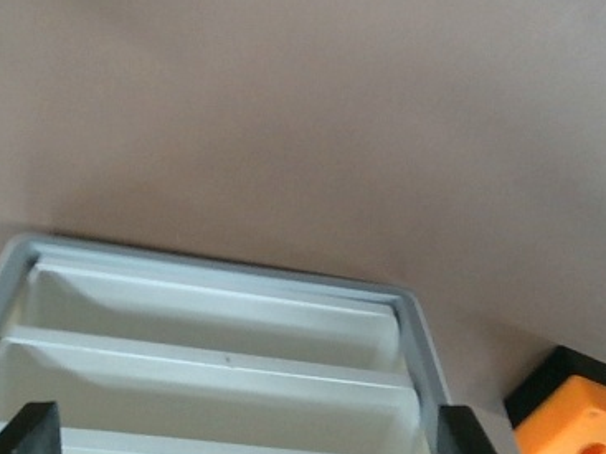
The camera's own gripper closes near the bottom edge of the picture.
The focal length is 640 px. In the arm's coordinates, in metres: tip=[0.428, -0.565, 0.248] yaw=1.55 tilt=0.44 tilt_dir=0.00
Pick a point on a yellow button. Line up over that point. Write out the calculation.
Yellow button: pixel (590, 431)
Going straight down, the gripper lands at: (264, 85)
Gap right in the picture: about 0.228 m
Gap up in the picture: about -0.249 m
Picture right, in the arm's axes = (cos(yaw), sin(yaw)) = (cos(1.55), sin(1.55)) = (0.021, 1.000)
Picture up, in the arm's axes = (-sin(yaw), cos(yaw)) = (-1.000, 0.021)
Move = gap right * picture right + gap up * picture up = 0.228 * (0.021, 1.000) + (-0.249) * (-1.000, 0.021) = (0.254, 0.223) m
New position = tip + move = (0.428, -0.565) + (0.254, 0.223) = (0.682, -0.342) m
Distance to move = sqrt(0.254^2 + 0.223^2) = 0.338 m
Lined up already (within 0.02 m)? 0.338 >= 0.02, so no
